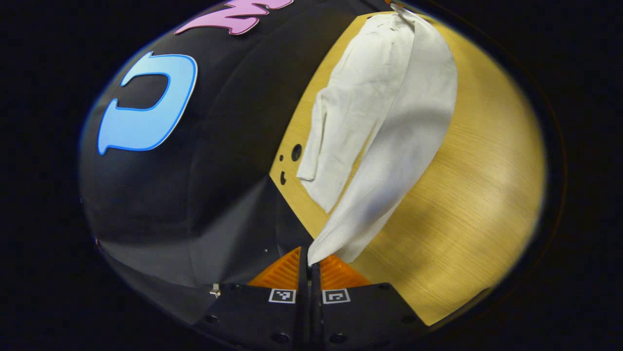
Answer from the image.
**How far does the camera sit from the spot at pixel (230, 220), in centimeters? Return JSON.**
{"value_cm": 44.4}

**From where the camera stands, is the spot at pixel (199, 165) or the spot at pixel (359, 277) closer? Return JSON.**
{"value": "spot at pixel (359, 277)"}

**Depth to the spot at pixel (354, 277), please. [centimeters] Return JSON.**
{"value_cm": 8.2}

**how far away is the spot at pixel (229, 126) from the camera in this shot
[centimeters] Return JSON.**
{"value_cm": 34.7}

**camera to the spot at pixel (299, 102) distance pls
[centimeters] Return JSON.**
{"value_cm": 45.2}

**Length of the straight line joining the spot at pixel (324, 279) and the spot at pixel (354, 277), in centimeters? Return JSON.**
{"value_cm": 2.0}

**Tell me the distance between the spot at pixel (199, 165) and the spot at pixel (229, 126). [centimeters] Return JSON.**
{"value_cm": 14.1}

